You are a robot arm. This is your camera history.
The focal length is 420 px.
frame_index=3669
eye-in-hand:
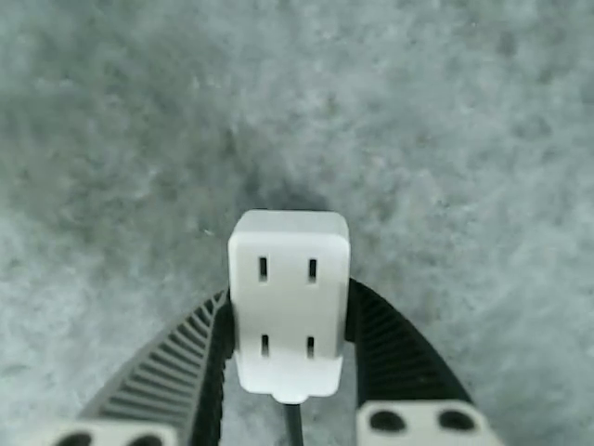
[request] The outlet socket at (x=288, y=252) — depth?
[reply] Around 10.2 cm
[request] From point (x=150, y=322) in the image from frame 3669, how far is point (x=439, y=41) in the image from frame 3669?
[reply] Around 12.9 cm
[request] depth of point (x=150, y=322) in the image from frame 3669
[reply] Around 14.9 cm
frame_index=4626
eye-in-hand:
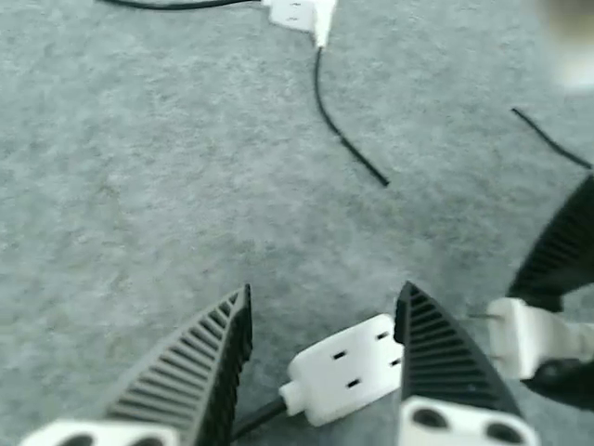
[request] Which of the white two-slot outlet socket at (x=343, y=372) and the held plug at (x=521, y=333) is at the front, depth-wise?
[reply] The held plug
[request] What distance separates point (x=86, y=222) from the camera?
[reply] Around 21.1 cm
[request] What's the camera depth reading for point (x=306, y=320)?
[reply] Around 20.4 cm
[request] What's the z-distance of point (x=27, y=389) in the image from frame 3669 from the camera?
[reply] Around 16.2 cm
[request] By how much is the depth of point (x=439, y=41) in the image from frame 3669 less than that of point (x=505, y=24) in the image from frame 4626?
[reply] 32.6 cm
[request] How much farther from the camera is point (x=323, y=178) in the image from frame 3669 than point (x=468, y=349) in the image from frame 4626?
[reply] 3.2 cm
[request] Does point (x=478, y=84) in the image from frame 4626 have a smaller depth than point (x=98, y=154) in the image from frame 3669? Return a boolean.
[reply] False
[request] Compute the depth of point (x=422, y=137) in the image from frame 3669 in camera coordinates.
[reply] Around 12.3 cm
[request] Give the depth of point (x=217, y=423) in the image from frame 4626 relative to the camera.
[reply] Around 8.8 cm
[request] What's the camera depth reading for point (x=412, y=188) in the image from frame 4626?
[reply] Around 27.2 cm
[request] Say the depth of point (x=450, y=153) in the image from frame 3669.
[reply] Around 12.4 cm
